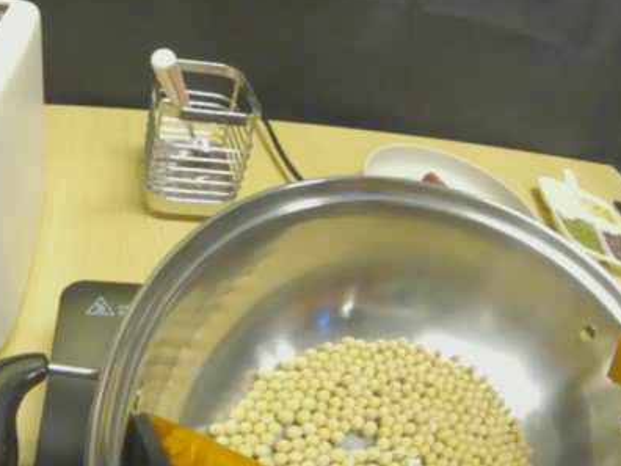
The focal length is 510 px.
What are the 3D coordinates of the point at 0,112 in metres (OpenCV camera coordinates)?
(-0.136, -0.063, 0.187)

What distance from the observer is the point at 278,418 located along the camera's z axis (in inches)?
8.81

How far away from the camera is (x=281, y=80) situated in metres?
0.597

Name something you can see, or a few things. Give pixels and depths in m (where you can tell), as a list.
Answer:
- steel pot (383,289): 0.283 m
- wire holder (198,156)
- black induction cooktop (93,313): 0.242 m

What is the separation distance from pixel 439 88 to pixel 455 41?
0.262 ft

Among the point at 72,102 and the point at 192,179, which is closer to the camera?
the point at 192,179

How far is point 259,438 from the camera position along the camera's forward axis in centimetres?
21.2

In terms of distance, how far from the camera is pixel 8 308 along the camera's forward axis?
0.246 meters

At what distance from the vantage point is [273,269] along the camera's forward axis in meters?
0.235

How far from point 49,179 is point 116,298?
0.695ft

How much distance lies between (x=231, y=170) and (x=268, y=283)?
7.95 inches

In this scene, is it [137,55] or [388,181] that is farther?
[137,55]

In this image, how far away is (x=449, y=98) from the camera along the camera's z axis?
27.85 inches

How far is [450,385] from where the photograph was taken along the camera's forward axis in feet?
0.887

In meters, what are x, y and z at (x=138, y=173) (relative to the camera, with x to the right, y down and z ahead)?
(-0.159, -0.063, 0.443)

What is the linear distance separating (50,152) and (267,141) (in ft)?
0.797

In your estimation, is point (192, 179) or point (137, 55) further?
point (137, 55)

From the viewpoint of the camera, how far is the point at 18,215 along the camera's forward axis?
0.828ft
